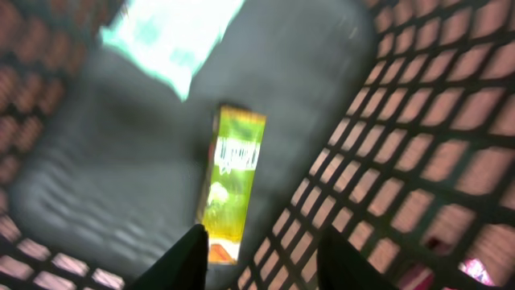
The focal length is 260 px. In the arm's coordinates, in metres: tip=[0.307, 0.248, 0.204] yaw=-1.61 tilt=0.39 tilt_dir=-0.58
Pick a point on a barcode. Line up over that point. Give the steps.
Barcode: at (236, 152)
Spot straight below the gripper: (226, 168)
Error right in the image ≈ 0.009 m
Error up in the image ≈ 0.013 m
Image right, in the arm's axes = (cos(yaw), sin(yaw)) = (cos(-1.61), sin(-1.61)) = (-0.039, -0.999)
Image up, in the arm's axes = (-sin(yaw), cos(yaw)) = (0.999, -0.039)
Move = error right · image right + error up · image up = 0.009 · (-0.039, -0.999) + 0.013 · (0.999, -0.039) = (0.013, -0.009) m
New position = tip + move = (0.307, 0.248) + (0.013, -0.009) = (0.320, 0.239) m
Distance to move = √(0.013² + (-0.009)²) = 0.016 m
Lined up before the move (within 0.02 m)? 0.016 < 0.02, so yes
